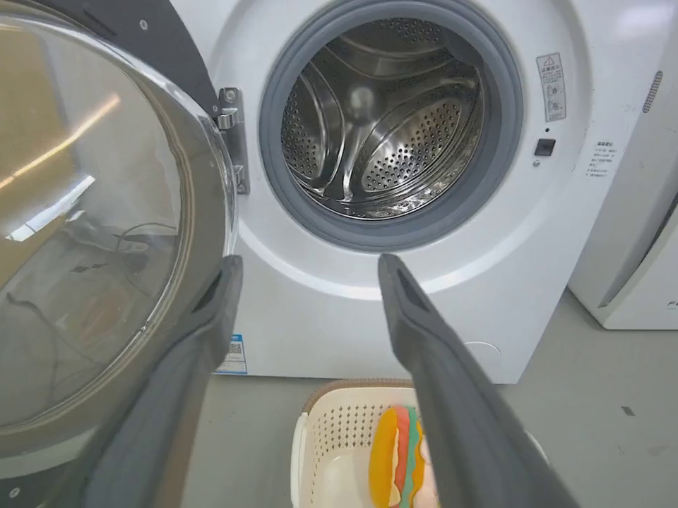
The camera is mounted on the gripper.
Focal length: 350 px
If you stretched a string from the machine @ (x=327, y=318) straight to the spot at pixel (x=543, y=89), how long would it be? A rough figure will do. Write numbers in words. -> Forty-five centimetres
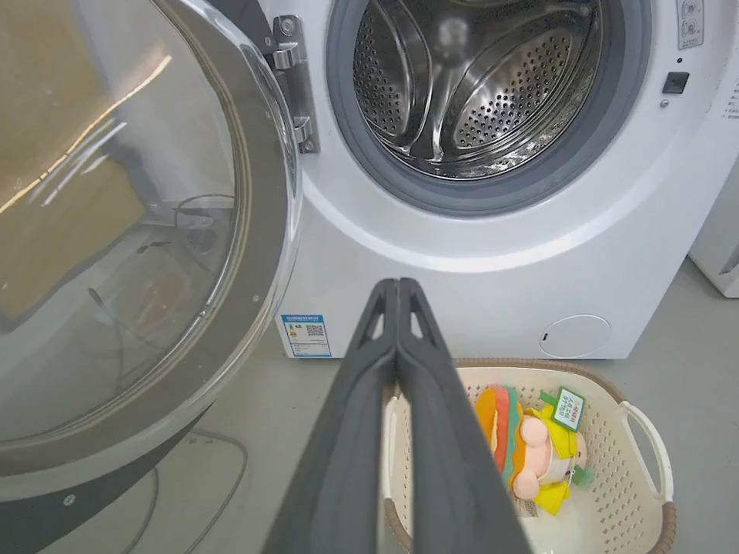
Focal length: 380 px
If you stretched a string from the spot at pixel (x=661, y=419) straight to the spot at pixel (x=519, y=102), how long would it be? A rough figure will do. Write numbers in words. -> Sixty-two centimetres
